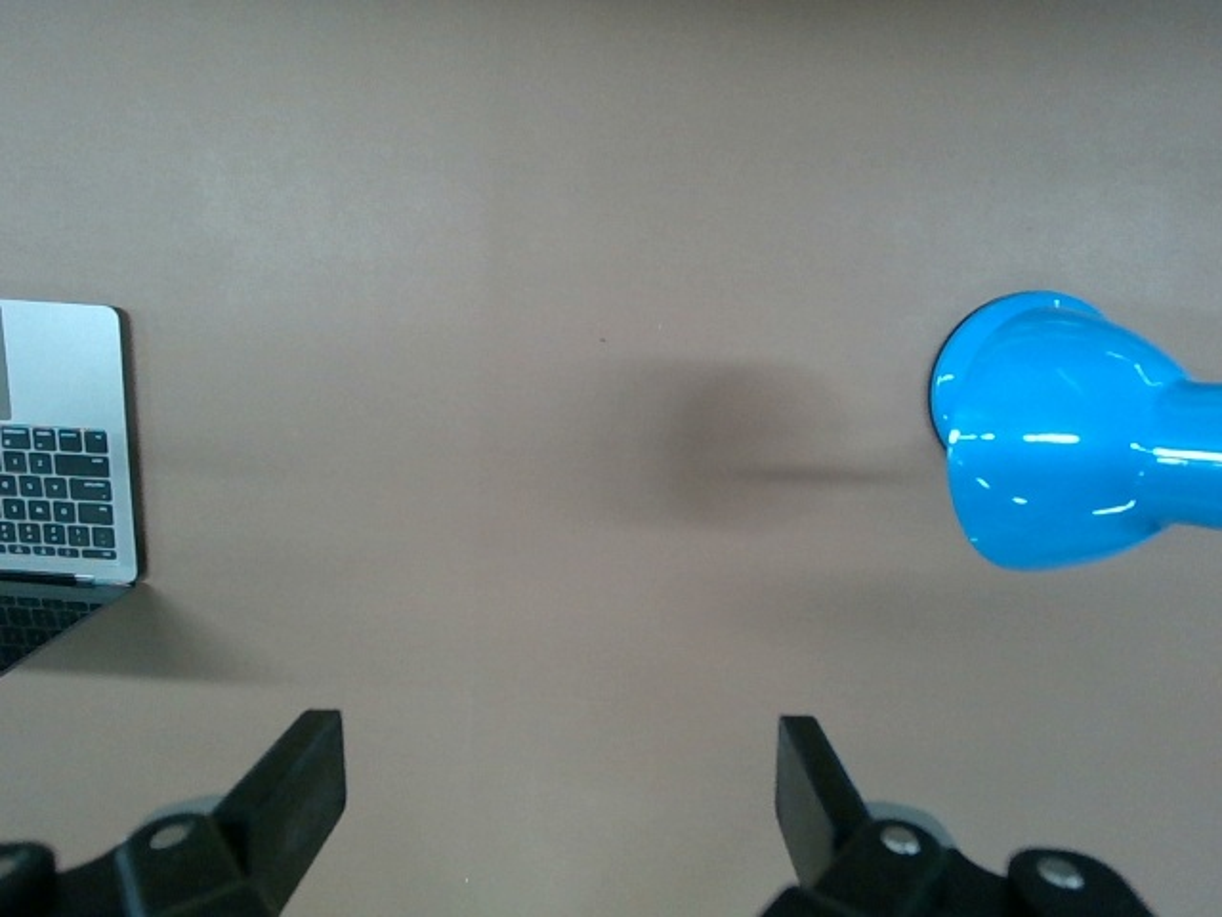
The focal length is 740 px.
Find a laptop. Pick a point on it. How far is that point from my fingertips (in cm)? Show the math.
Where the fingertips would meet: at (567, 730), depth ≈ 16.4 cm
Laptop: at (69, 549), depth ≈ 56.5 cm
Ahead = object depth - fingertip depth = 56.5 - 16.4 = 40.1 cm
Right of the fingertips ≈ -41.1 cm
Down from the fingertips ≈ 0.8 cm
Straight-line distance = sqrt(ahead^2 + right^2 + down^2) = sqrt(40.1^2 + (-41.1)^2 + 0.8^2) = 57.4 cm
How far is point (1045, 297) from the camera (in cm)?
52.1
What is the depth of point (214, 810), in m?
0.11
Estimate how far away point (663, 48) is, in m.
0.50
